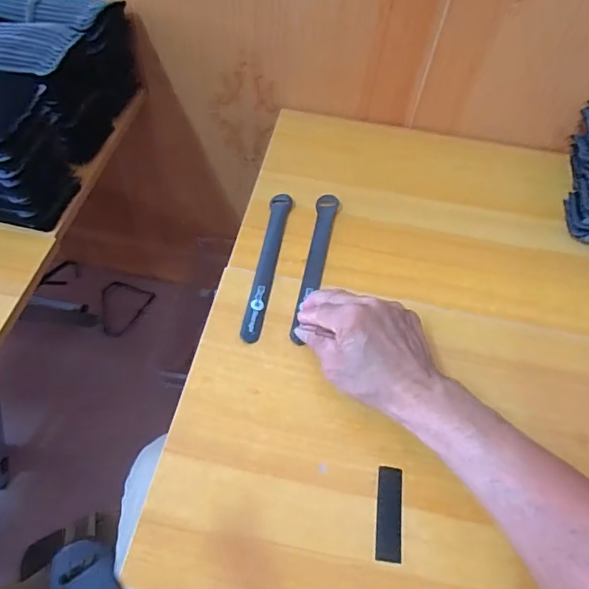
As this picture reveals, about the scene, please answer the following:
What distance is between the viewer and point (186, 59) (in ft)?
2.122

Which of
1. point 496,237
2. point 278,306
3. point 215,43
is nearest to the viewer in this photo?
point 278,306

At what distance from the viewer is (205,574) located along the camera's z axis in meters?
0.337

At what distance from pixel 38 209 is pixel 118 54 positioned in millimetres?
245

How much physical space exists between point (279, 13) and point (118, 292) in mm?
695

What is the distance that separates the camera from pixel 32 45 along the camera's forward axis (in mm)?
513

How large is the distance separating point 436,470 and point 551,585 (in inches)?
4.59

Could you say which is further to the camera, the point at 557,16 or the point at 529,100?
the point at 529,100

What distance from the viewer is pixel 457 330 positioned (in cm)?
47.9

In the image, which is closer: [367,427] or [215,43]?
[367,427]

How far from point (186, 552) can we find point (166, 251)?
0.791m

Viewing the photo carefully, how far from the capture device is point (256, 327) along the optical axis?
0.468 metres

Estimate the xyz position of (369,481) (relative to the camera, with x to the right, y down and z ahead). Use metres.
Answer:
(0.061, 0.153, 0.392)

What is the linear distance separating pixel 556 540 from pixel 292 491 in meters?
0.183

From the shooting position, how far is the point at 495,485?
1.048 feet

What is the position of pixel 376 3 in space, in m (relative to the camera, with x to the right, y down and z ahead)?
(0.094, -0.332, 0.553)

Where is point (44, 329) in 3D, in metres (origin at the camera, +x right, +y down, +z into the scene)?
(-0.460, 0.065, 0.864)

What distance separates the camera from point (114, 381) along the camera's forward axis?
1009 mm

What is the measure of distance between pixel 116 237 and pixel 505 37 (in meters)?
0.815

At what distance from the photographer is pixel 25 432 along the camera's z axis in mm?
848

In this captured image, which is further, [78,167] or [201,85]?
[201,85]

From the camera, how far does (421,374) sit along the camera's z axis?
38.1 cm

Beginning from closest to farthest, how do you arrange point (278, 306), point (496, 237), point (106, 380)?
point (278, 306) < point (496, 237) < point (106, 380)
